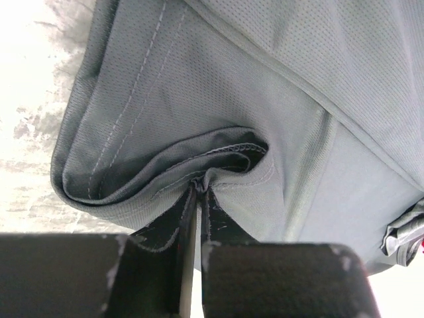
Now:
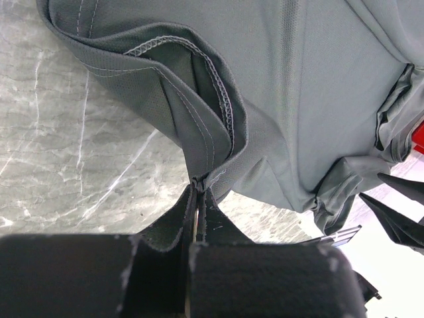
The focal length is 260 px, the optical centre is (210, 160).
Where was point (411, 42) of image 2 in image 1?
out of view
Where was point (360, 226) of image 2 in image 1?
hidden
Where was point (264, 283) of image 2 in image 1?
on the gripper
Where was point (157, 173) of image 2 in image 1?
hidden
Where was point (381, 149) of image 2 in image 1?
[386, 254]
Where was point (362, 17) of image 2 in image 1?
[387, 163]
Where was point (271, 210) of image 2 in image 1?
hidden
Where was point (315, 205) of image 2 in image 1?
hidden
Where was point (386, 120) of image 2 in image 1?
[395, 235]
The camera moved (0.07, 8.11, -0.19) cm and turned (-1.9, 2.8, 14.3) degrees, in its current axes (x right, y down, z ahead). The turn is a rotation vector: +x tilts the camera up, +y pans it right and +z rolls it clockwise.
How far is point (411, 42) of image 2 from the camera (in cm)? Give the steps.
In image 1: out of view, so can't triangulate
Estimated depth: about 27.2 cm
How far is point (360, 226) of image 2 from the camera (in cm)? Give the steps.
In image 1: hidden, so can't triangulate
Estimated depth: about 79.3 cm
